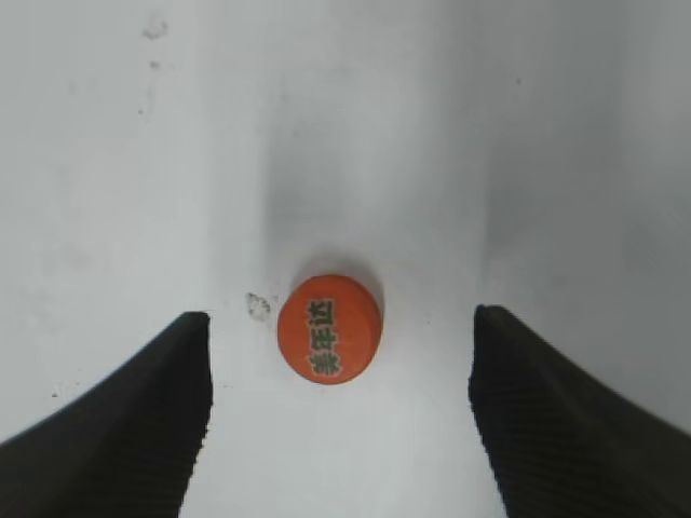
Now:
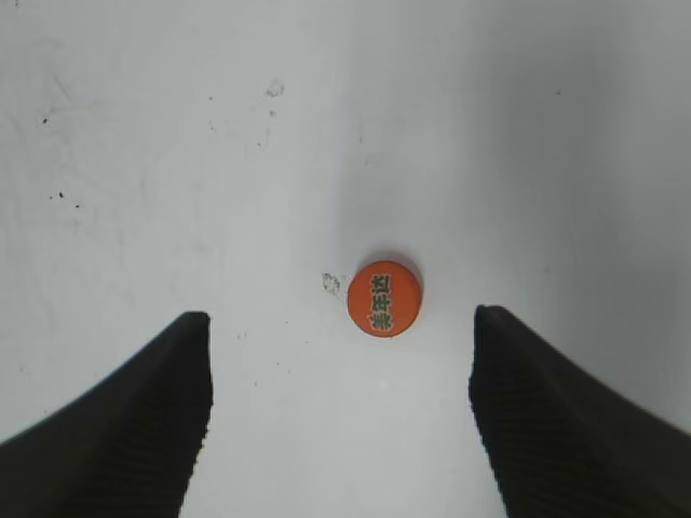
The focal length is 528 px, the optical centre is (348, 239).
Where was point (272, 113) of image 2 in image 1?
[155, 65]
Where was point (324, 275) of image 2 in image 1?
[248, 296]
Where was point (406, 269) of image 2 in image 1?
[358, 285]
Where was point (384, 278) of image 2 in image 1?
[326, 305]
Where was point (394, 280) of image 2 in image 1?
[340, 306]
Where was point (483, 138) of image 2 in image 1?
[462, 94]
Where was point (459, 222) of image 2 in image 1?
[430, 218]
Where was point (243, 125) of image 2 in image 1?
[115, 85]
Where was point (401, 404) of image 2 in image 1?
[359, 463]
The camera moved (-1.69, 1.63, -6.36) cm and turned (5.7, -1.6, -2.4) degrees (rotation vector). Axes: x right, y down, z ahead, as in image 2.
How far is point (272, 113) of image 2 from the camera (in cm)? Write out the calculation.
Same point in image 1: (155, 65)
Lens distortion: small
Corrected for the turn = (155, 65) rotated by (-5.7, 1.6, 2.4) degrees = (183, 116)
Parallax in x = 183 − 272 = -89 px
Pixels from centre = 183 − 348 = -165 px
Depth = (focal length × move right − pixels from centre × move ahead) ÷ parallax = (528 × (-1.69) − (-165) × (-6.36)) ÷ (-89) = (-892.32 − 1049.4) ÷ (-89) = -1941.72 ÷ (-89) = 21.8 cm
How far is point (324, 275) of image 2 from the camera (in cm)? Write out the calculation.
Same point in image 1: (248, 296)
Lens distortion: small
Corrected for the turn = (248, 296) rotated by (-5.7, 1.6, 2.4) degrees = (258, 345)
Parallax in y = 345 − 275 = 70 px
Pixels from centre = 345 − 239 = 106 px
Depth = (focal length × move down − pixels from centre × move ahead) ÷ parallax = (528 × 1.63 − 106 × (-6.36)) ÷ 70 = (860.64 − (-674.16)) ÷ 70 = 1534.8 ÷ 70 = 21.9 cm
